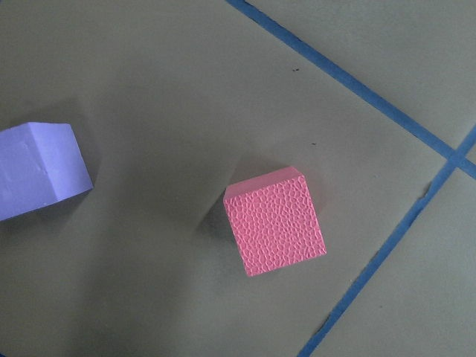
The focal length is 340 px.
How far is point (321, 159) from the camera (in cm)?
29.8
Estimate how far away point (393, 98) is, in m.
0.291
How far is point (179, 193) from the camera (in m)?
0.304
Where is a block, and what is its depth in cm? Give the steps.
Pixel: (270, 207)
Opposite edges: (233, 233), (313, 208)
Span in the image = sqrt((313 - 233)^2 + (233 - 208)^2) = 84 px
Physical span ≈ 5.9 cm
Depth = focal length * physical span / span in the image = 340 * 5.9 / 84 = 23.9 cm
